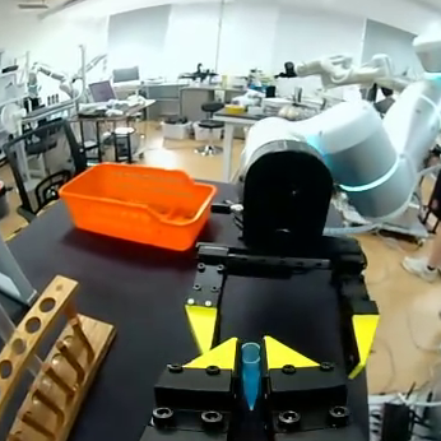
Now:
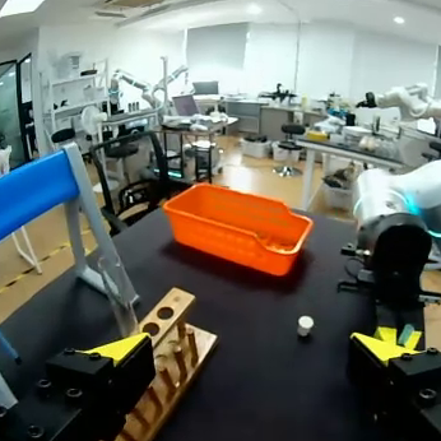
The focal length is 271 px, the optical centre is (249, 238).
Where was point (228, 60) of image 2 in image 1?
[150, 45]
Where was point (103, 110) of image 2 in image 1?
[24, 106]
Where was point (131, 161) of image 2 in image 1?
[51, 156]
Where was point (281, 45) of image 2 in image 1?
[203, 25]
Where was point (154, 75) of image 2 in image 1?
[73, 65]
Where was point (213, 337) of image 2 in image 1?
[110, 327]
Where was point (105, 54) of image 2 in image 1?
[26, 48]
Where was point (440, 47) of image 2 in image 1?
[368, 21]
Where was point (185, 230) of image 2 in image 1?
[82, 213]
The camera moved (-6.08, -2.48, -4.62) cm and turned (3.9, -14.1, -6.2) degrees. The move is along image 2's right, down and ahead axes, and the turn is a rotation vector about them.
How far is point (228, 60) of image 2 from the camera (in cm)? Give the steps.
Same point in image 1: (150, 45)
Lens distortion: too large to triangulate
Depth by eye ≈ 480.8 cm
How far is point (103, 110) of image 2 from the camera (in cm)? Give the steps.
Same point in image 1: (24, 106)
Lens distortion: too large to triangulate
Depth by eye ≈ 398.2 cm
